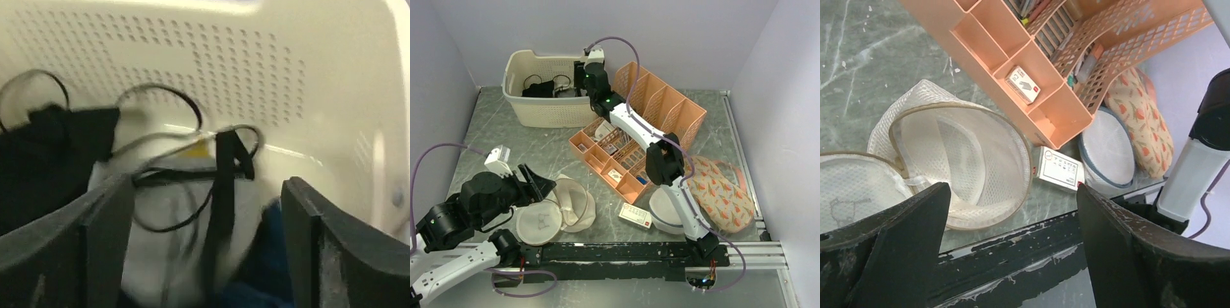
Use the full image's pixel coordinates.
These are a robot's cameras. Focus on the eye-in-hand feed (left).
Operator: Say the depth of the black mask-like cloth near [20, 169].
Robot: Looks like 38.3 cm.
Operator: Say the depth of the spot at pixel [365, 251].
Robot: Looks like 8.0 cm.
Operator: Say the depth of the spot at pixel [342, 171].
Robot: Looks like 34.0 cm.
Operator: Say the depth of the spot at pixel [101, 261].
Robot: Looks like 11.4 cm.
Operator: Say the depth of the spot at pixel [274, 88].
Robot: Looks like 32.9 cm.
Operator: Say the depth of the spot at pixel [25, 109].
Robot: Looks like 42.3 cm.
